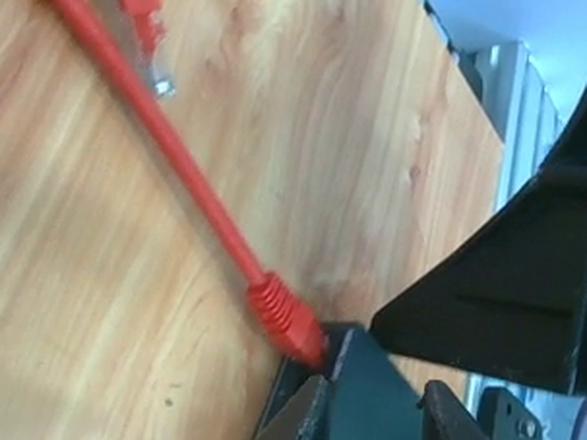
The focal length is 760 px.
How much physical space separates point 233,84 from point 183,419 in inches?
4.03

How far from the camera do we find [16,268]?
0.570ft

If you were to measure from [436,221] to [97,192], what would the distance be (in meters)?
0.191

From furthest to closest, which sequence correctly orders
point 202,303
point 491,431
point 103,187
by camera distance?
1. point 491,431
2. point 202,303
3. point 103,187

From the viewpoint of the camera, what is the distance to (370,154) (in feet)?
0.997

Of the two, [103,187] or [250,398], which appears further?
[250,398]

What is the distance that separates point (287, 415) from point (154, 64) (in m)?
0.116

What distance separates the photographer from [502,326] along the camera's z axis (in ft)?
0.726

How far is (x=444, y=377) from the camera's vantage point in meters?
0.337

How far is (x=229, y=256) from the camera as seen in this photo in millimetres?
230

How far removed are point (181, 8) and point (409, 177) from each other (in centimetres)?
13.9

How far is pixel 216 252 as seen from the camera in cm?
22.6

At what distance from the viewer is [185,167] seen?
211 mm

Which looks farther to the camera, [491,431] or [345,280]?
[491,431]

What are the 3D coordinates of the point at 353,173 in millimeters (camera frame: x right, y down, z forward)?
(23, -17, 291)

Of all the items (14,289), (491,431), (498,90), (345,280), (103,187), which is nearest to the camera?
(14,289)

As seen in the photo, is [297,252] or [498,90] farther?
[498,90]

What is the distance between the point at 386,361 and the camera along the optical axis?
25.0cm

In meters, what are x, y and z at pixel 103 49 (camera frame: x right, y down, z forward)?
(-0.046, -0.041, 0.195)

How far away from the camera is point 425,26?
35.5 centimetres

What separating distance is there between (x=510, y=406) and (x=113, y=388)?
246 mm

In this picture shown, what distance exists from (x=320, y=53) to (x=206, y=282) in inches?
4.12

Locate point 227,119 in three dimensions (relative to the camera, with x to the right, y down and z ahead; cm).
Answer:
(-1.9, -3.0, 23.6)
